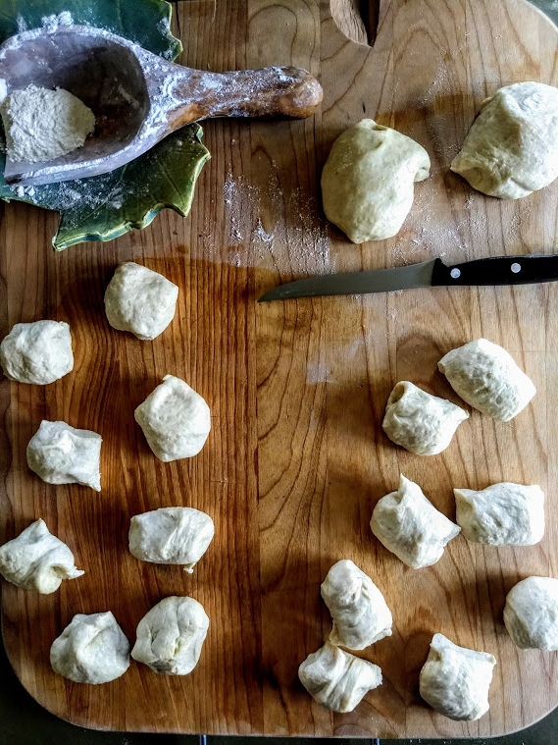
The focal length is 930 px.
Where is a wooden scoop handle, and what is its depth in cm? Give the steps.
Location: (245, 94)
Opposite edges: (175, 98), (322, 90)
Size in the image = sqrt((322 - 175)^2 + (98 - 90)^2) = 147 px
Real size: about 10.0 cm
Distance = focal length * real size / size in the image = 930 * 10.0 / 147 = 63.3 cm
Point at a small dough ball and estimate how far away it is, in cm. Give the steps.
Location: (372, 181)
Opposite edges: (352, 240), (388, 127)
Size in the image = sqrt((388 - 352)^2 + (240 - 127)^2) = 119 px
Real size: about 8.1 cm
Distance = focal length * real size / size in the image = 930 * 8.1 / 119 = 63.3 cm
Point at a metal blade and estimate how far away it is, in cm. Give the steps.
Location: (356, 283)
Opposite edges: (258, 300), (431, 273)
Size in the image = sqrt((431 - 258)^2 + (300 - 273)^2) = 175 px
Real size: about 12.3 cm
Distance = focal length * real size / size in the image = 930 * 12.3 / 175 = 65.4 cm
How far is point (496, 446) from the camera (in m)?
0.658
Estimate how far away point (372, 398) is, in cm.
66.2
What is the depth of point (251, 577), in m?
0.667
